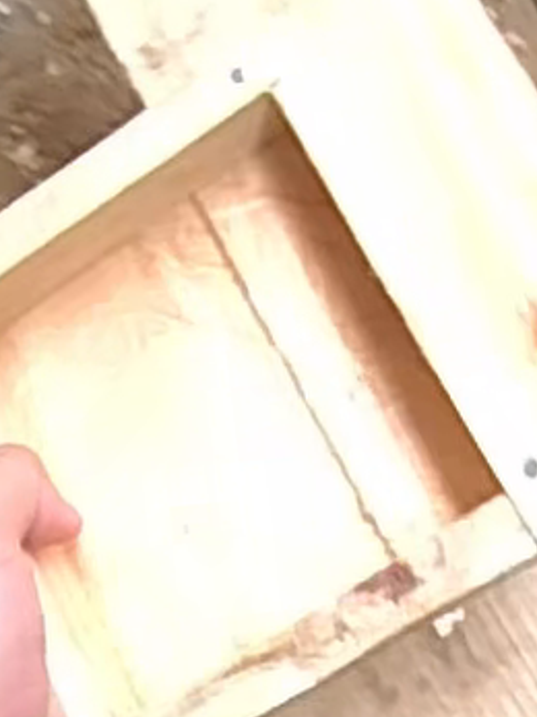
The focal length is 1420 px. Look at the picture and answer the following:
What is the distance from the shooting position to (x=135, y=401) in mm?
406

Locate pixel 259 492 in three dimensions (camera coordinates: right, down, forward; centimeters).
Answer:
(-0.2, 3.6, 39.0)

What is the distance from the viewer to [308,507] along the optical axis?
0.383 m

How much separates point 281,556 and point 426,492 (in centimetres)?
4.5

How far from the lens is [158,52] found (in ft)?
1.369

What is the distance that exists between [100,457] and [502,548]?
0.129 meters

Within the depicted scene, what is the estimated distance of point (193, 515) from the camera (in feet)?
1.305

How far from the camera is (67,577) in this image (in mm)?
398

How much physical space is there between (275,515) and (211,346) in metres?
0.051

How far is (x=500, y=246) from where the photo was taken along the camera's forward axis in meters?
0.367

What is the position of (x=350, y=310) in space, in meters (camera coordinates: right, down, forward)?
(0.022, -0.013, 0.387)

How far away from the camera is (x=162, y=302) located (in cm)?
40.7

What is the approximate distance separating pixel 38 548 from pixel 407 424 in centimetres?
10.4

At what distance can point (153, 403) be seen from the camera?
0.404m

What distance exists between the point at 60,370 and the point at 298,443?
7.6 centimetres

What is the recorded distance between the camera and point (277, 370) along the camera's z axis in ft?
1.283

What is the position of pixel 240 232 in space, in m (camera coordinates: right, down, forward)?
(-0.008, -0.035, 0.401)

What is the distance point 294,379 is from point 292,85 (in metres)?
0.079
